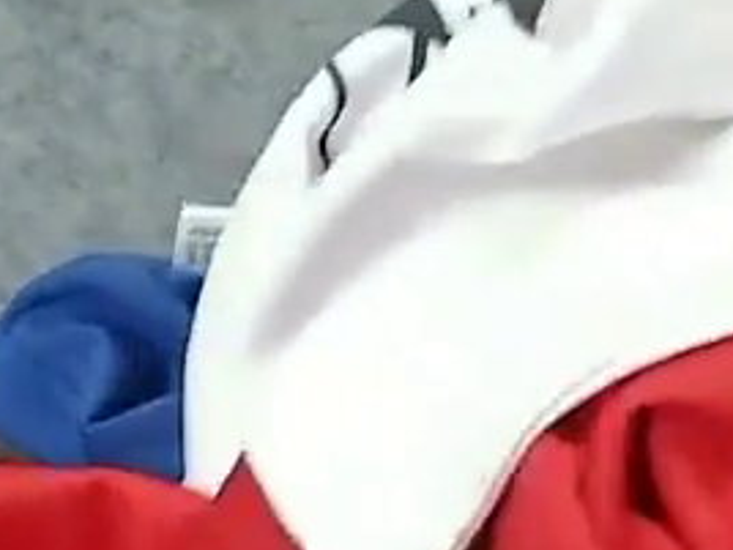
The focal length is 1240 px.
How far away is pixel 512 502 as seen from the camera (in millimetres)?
157

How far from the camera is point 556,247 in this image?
170mm

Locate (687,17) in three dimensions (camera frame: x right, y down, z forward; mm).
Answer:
(45, -36, 178)

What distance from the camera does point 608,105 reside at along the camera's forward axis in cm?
17.4

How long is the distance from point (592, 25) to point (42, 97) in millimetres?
146

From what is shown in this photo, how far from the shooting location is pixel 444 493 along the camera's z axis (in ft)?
0.52

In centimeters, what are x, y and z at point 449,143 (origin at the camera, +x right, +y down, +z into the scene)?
(1.1, -1.7, 16.8)

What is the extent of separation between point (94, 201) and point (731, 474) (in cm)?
16.6

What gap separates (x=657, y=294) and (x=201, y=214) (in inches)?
4.98

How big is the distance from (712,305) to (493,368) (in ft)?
0.09

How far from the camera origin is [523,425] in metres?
0.16

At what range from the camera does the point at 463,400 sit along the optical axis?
0.532 feet

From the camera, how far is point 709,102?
18.1 centimetres

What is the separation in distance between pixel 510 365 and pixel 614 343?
0.01 meters

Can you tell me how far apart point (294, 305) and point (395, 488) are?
30 mm

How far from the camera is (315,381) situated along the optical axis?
0.17m

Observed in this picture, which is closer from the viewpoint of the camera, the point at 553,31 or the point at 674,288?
the point at 674,288

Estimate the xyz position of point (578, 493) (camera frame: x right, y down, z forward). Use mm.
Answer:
(26, 27, 153)

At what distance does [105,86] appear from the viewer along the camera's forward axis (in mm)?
281
